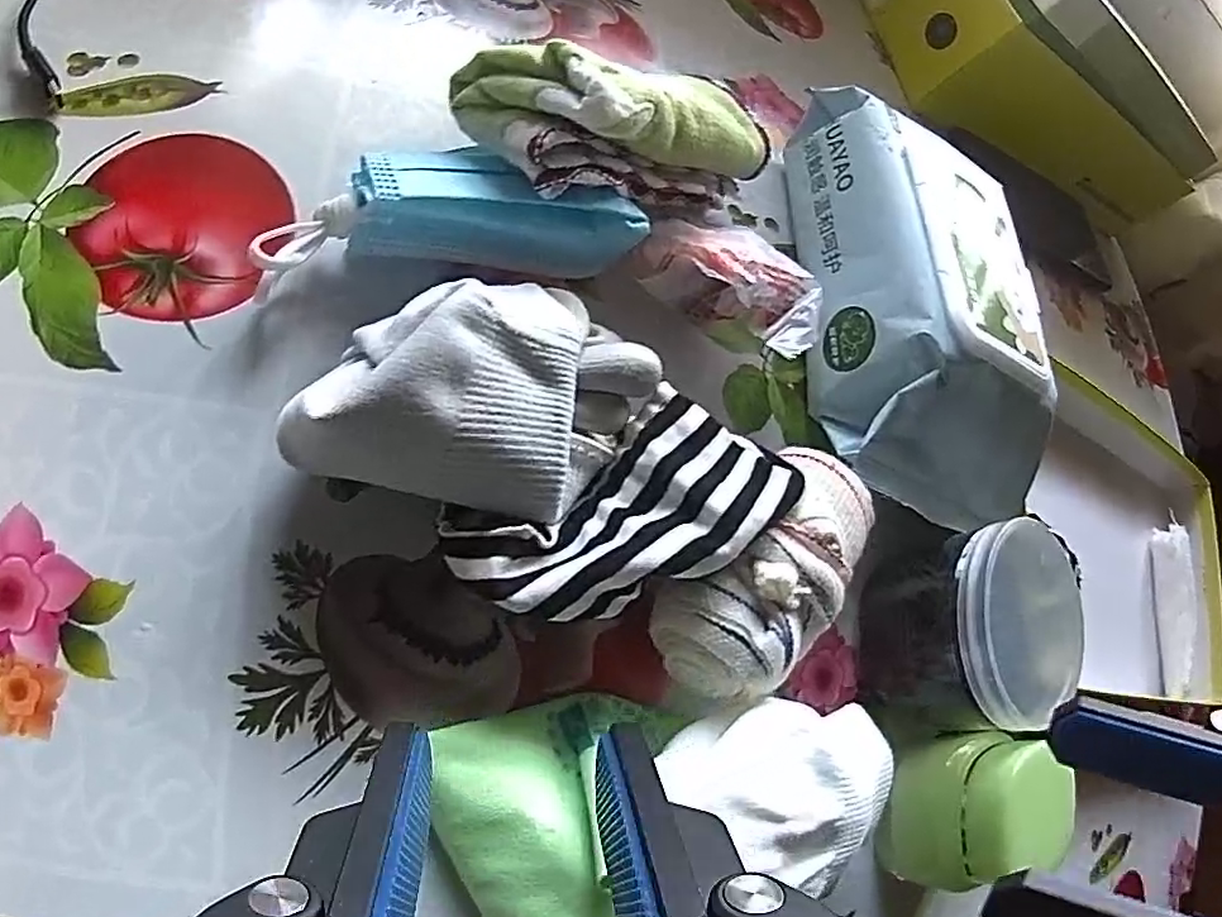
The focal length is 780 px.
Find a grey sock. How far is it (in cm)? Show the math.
Position in the image: (449, 392)
Opposite edges: (445, 503), (493, 284)
Span in pixels = sqrt((493 - 445)**2 + (503 - 284)**2) = 224 px
Physical span ~ 5.3 cm
Distance from the camera = focal length * physical span / span in pixels = 780 * 5.3 / 224 = 18.5 cm
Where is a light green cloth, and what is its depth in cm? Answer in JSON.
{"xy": [512, 841], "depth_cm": 18.5}
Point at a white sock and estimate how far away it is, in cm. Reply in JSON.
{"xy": [778, 791], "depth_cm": 18.4}
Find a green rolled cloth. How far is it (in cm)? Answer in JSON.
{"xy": [614, 101], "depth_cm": 17.9}
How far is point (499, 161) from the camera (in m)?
0.205
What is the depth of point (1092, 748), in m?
0.147
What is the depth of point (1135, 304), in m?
0.443
